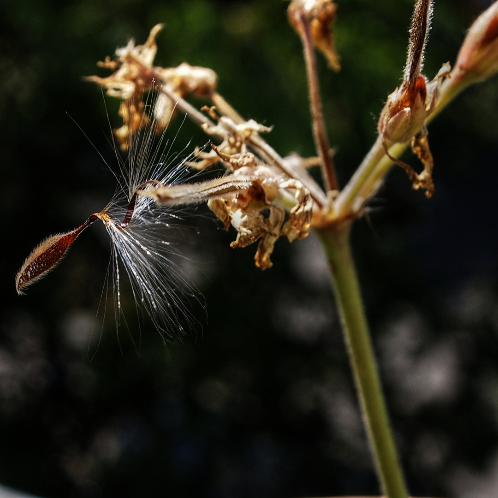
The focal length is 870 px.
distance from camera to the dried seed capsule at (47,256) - 6.2 cm
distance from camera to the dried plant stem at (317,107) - 7.7 cm
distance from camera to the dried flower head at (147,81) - 8.1 cm
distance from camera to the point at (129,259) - 6.8 cm
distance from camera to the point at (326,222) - 7.4 cm
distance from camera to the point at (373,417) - 7.4 cm
